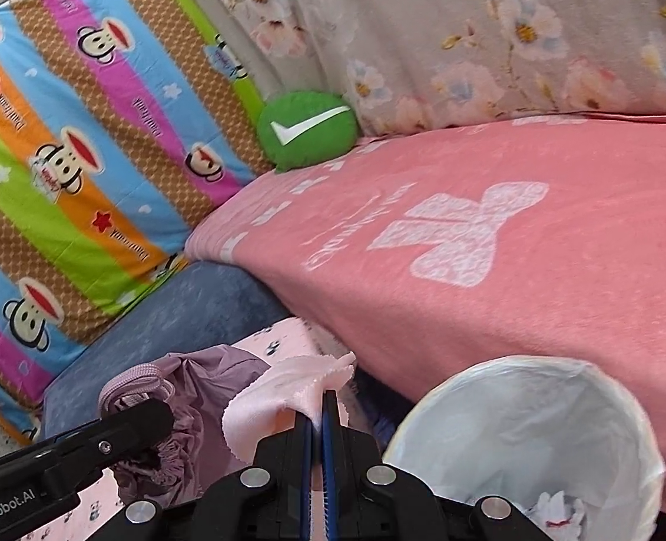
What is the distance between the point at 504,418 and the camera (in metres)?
0.345

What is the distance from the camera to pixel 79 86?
79.1 centimetres

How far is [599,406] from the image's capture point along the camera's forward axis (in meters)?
0.252

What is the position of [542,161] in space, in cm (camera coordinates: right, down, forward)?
(37.6, -20.9, 56.4)

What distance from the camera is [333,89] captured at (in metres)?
1.205

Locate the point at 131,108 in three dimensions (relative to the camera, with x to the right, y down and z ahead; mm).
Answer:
(-603, -524, 924)

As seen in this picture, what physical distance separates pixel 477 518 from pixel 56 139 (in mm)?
1178

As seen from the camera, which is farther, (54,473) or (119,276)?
(119,276)

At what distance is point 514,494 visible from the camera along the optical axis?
0.363 metres

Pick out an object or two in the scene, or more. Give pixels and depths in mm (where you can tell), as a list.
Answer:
- round bin (625, 421)
- fuzzy pink blanket (578, 298): 305 mm
- thin pink cloth (277, 397): 113 mm

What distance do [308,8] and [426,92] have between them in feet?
1.489

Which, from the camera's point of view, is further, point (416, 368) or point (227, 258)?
point (227, 258)

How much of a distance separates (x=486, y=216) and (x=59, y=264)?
1.066m

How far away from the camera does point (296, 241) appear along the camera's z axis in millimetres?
701

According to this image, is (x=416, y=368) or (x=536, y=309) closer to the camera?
(x=536, y=309)

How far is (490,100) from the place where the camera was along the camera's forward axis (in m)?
0.830

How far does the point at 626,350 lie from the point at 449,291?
0.691 ft

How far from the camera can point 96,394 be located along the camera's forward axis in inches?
25.84
